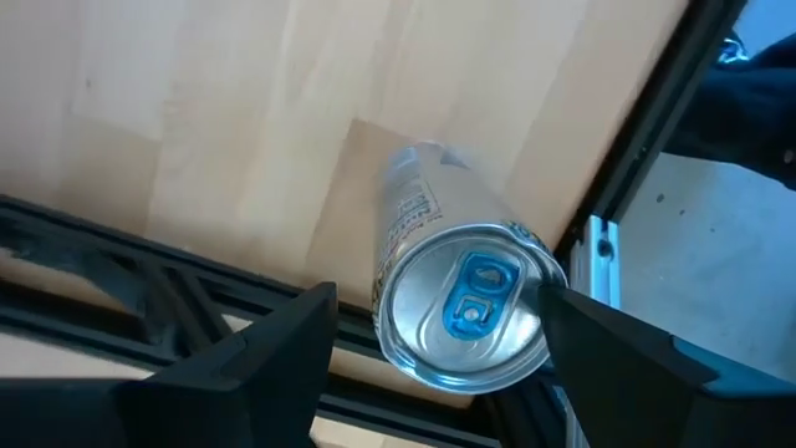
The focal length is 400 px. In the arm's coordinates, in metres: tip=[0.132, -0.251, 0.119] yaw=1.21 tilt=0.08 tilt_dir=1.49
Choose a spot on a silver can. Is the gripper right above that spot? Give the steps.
Silver can: at (468, 305)
Going straight down, the gripper lands at: (437, 294)
Error right in the picture ≈ 0.009 m
Error up in the picture ≈ -0.004 m
Picture right, in the arm's axes = (cos(yaw), sin(yaw)) = (cos(1.21), sin(1.21)) = (0.353, 0.936)
Picture up, in the arm's axes = (-sin(yaw), cos(yaw)) = (-0.936, 0.353)
Move = error right · picture right + error up · picture up = 0.009 · (0.353, 0.936) + (-0.004) · (-0.936, 0.353) = (0.007, 0.007) m
New position = tip + move = (0.132, -0.251) + (0.007, 0.007) = (0.139, -0.244) m
Length of the move = √(0.007² + 0.007²) = 0.010 m
Lined up (within 0.02 m)? 0.010 < 0.02, so yes
